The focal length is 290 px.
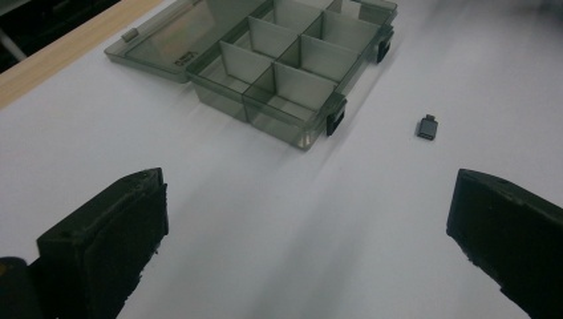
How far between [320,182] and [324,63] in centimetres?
12.8

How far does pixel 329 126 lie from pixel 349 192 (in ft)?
0.190

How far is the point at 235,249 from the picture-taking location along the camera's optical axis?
0.214 metres

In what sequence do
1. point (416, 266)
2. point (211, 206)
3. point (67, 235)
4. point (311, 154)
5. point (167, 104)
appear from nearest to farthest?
point (67, 235), point (416, 266), point (211, 206), point (311, 154), point (167, 104)

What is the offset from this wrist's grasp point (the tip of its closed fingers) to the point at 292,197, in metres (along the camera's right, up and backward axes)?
(-0.001, -0.023, -0.121)

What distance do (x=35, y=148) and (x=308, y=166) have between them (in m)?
0.260

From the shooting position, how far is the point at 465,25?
35.0 cm

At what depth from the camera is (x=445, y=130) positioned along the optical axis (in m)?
0.266

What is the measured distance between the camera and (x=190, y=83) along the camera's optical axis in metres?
0.310

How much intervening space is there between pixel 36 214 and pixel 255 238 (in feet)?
0.603

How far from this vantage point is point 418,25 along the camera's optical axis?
35.3 centimetres

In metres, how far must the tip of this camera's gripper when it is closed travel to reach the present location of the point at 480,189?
0.057

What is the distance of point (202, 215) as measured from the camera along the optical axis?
229 millimetres

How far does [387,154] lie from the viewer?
254mm

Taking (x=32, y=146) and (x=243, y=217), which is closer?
(x=243, y=217)

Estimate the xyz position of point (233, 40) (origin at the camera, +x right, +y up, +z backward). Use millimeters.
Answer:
(-50, 123, -297)

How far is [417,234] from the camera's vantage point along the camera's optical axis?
215mm

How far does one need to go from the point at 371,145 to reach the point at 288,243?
0.116 metres

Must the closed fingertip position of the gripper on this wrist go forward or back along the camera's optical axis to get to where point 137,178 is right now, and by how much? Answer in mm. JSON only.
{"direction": "back", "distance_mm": 37}

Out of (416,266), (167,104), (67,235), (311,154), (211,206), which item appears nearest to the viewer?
(67,235)

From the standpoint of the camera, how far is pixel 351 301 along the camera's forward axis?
0.633ft

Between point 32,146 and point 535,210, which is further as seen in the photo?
point 32,146

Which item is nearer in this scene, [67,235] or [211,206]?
[67,235]

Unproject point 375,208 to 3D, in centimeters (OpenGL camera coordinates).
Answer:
(7.4, -3.8, -22.8)

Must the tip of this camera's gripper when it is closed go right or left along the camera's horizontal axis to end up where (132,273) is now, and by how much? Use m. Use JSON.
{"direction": "left", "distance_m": 0.045}

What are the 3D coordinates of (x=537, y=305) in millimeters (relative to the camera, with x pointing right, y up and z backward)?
(58, -33, -66)

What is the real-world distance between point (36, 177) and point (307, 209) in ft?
0.793
